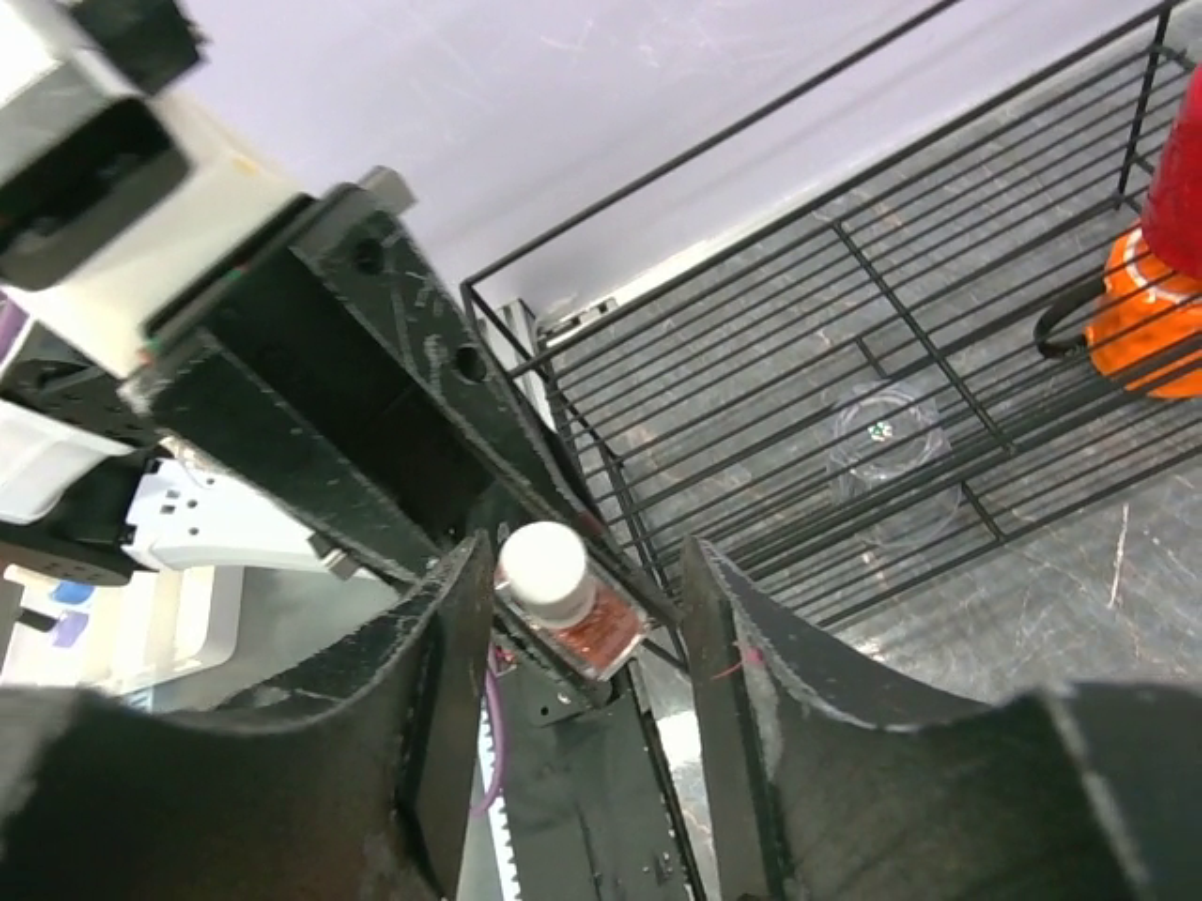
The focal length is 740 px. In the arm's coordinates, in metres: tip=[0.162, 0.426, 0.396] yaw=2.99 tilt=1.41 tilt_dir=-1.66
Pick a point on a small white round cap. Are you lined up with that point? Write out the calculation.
Small white round cap: at (545, 558)
Where the gripper would land if lowered vertically: (588, 554)
Gap right in the picture ≈ -0.003 m
Gap up in the picture ≈ -0.006 m
Picture right, in the arm's axes = (cos(yaw), sin(yaw)) = (cos(2.99), sin(2.99)) = (-0.989, 0.151)
Picture up, in the arm's axes = (-sin(yaw), cos(yaw)) = (-0.151, -0.989)
Move = gap right · picture right + gap up · picture up = -0.003 · (-0.989, 0.151) + (-0.006) · (-0.151, -0.989) = (0.004, 0.005) m
Target = tip + move = (0.162, 0.426) + (0.004, 0.005) = (0.166, 0.431) m
Length of the move = √(0.004² + 0.005²) = 0.006 m
Lined up (within 0.02 m)? 0.006 < 0.02, so yes
